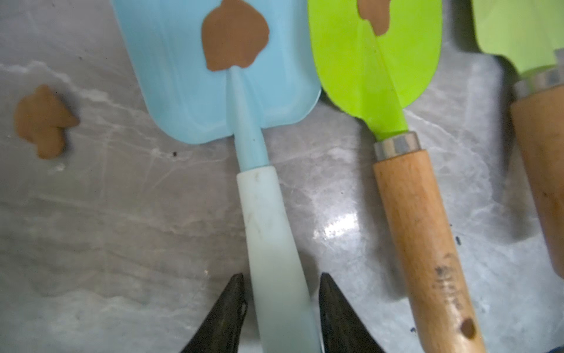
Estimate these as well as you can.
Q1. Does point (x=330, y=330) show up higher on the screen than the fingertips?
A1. No.

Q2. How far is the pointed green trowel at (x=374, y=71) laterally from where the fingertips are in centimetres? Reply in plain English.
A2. That's 4.2 centimetres to the right.

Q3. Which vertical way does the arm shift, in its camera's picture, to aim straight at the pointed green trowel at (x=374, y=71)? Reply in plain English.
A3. Up, in the camera frame.

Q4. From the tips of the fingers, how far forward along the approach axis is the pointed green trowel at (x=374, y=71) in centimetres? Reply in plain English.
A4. Roughly 3.7 centimetres ahead of the tips.

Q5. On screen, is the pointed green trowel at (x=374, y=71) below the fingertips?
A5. No.

